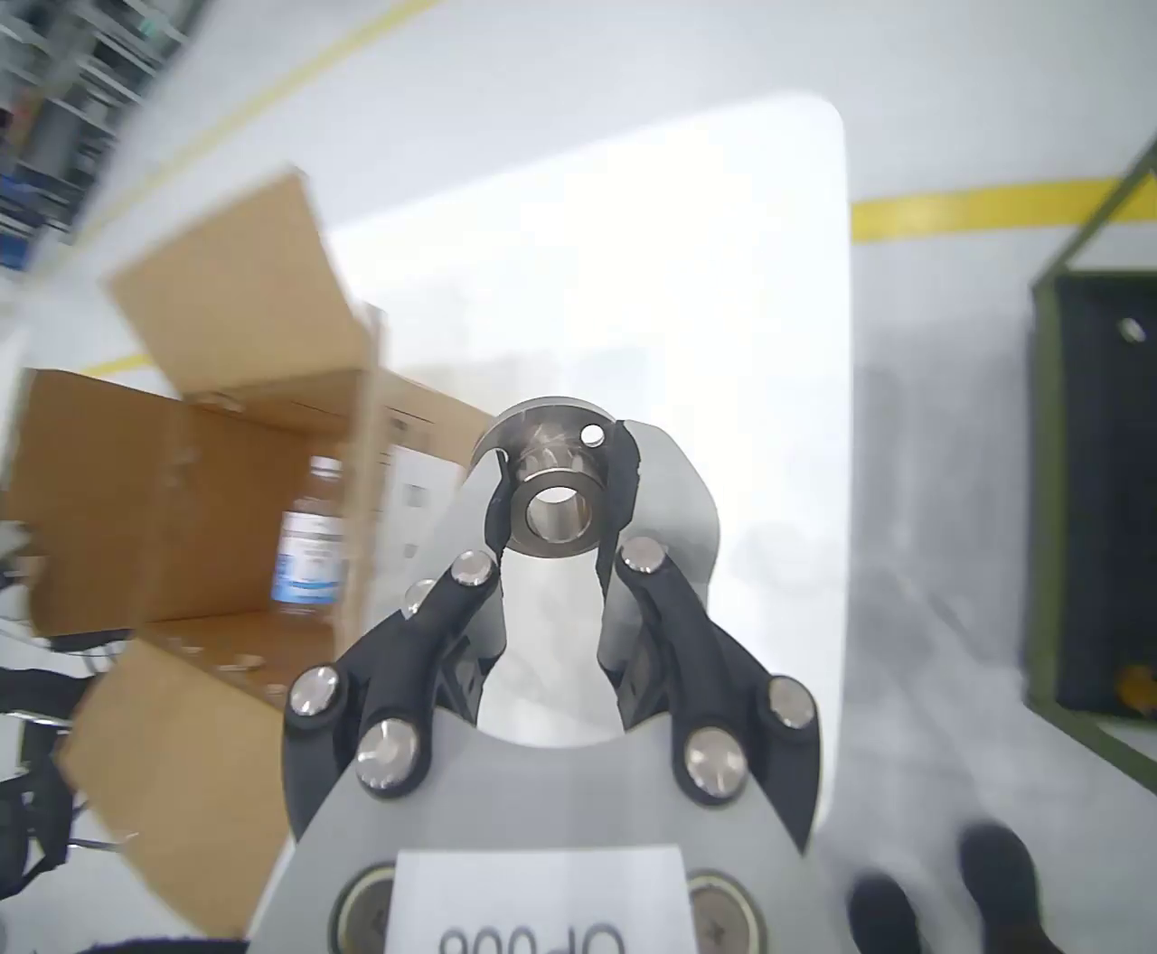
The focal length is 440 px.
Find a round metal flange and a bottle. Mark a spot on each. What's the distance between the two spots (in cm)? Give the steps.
Round metal flange: at (552, 442), depth ≈ 12.8 cm
Bottle: at (307, 577), depth ≈ 43.2 cm
Offset across the image ≈ 28.0 cm
Depth offset = 43.2 - 12.8 = 30.4 cm
Total distance = sqrt(offset across the image^2 + depth offset^2) = sqrt(28.0^2 + 30.4^2) = 41.3 cm
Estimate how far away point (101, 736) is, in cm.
31.2
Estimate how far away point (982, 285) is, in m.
0.760
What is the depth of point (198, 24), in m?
2.941
